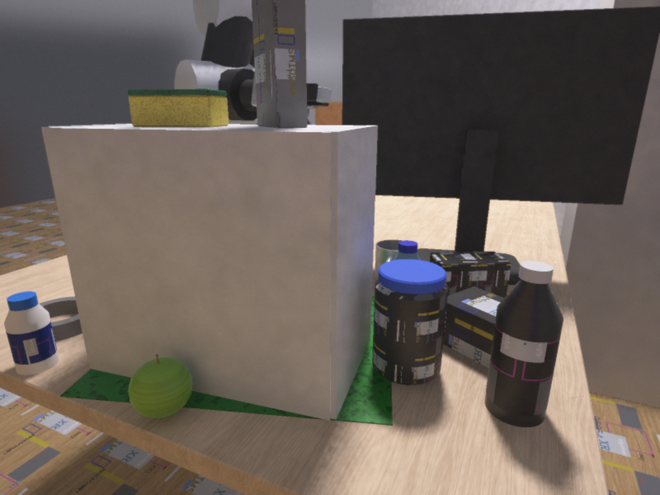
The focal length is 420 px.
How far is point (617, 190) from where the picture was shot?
792 mm

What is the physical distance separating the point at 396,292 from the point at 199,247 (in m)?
0.219

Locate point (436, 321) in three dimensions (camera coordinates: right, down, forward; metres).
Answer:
(0.121, 0.084, 0.483)

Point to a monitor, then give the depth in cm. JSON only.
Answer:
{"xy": [501, 106], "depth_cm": 78.9}

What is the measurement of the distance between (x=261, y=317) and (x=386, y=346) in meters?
0.157

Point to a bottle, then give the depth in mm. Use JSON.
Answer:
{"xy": [525, 349], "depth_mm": 417}

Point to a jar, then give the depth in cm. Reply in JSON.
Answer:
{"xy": [409, 321], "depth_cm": 47.6}

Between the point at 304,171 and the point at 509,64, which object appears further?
the point at 509,64

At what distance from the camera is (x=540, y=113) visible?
779 millimetres

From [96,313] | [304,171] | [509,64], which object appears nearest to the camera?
[304,171]

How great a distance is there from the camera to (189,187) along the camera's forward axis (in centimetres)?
41.7

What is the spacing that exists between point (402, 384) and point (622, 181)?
23.85 inches

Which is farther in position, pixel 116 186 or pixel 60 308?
pixel 60 308

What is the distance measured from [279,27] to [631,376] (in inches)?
62.65

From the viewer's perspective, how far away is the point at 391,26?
2.578ft

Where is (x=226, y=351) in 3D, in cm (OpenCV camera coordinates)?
(-11.3, 11.4, 46.5)

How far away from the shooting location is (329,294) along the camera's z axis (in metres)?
0.405

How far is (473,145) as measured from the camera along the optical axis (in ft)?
2.605

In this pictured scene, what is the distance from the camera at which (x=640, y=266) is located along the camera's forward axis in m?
1.316

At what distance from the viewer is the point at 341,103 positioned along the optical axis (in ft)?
6.352
